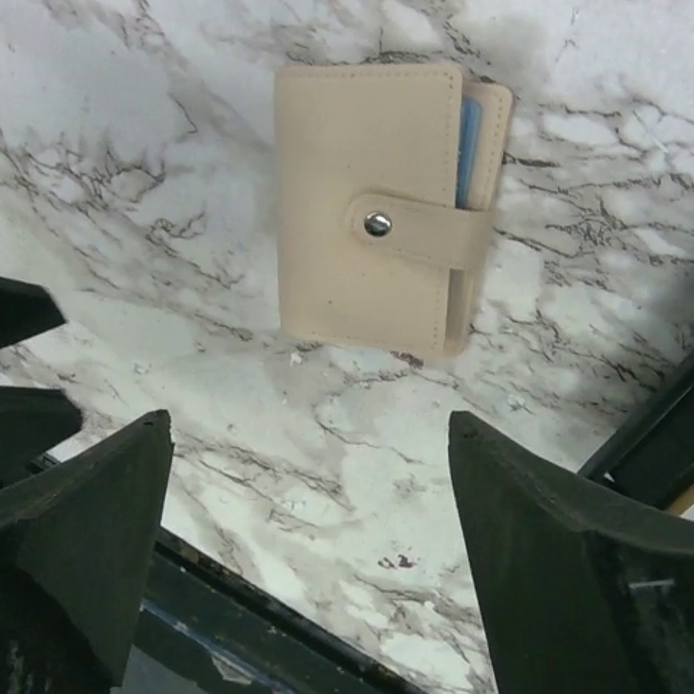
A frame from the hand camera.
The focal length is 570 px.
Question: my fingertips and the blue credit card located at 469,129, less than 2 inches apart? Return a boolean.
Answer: False

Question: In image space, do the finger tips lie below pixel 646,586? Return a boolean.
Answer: False.

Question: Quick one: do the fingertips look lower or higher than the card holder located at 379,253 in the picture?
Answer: Lower.

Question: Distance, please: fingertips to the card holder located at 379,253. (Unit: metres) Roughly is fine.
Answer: 0.09 metres.

